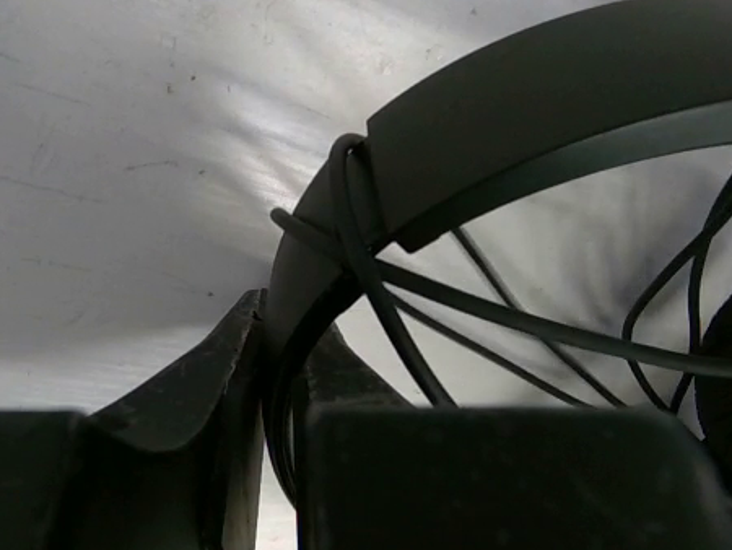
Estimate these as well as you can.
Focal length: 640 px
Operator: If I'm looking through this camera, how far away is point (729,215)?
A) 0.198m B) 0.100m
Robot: A) 0.198m
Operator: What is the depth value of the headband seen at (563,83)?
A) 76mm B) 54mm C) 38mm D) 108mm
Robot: A) 76mm
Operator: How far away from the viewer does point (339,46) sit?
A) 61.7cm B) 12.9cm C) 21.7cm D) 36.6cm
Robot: B) 12.9cm
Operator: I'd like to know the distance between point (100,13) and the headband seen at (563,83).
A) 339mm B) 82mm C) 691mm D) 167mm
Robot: B) 82mm
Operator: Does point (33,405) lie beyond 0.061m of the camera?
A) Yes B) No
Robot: A) Yes
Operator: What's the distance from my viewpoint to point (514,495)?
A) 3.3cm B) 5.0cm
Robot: A) 3.3cm
